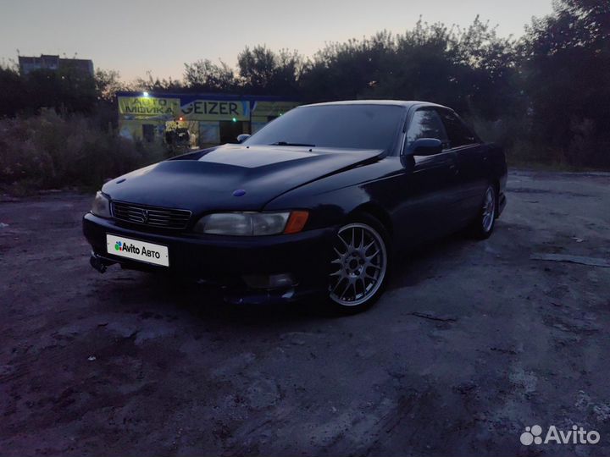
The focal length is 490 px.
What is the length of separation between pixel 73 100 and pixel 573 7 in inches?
1245

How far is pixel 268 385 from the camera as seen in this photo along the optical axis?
7.88ft

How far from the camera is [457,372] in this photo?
252cm

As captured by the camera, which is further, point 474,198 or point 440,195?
point 474,198

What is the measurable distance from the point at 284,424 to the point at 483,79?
2591 centimetres

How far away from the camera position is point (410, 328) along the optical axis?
3.05m

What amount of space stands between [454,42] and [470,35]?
835 millimetres

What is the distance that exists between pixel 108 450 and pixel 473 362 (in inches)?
71.7

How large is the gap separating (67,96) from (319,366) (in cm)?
3742

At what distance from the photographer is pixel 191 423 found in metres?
2.10

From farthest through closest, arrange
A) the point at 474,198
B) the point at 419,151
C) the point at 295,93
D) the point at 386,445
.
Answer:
the point at 295,93 > the point at 474,198 > the point at 419,151 > the point at 386,445

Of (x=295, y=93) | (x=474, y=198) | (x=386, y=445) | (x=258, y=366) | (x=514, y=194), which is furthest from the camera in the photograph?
(x=295, y=93)

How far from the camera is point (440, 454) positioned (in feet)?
6.29

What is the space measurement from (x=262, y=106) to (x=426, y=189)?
31.4m

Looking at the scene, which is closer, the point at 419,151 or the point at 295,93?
the point at 419,151

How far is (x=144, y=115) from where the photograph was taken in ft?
106

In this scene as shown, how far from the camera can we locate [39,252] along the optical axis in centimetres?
479

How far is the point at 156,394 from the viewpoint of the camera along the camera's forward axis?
2311 millimetres

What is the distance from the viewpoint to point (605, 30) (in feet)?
50.6

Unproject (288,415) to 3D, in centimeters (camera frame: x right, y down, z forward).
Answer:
(-7, 83, 216)

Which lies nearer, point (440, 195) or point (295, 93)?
point (440, 195)

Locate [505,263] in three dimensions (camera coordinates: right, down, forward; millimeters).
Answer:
(1835, 322, 4477)

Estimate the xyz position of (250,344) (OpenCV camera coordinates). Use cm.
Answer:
(-32, 67, 283)
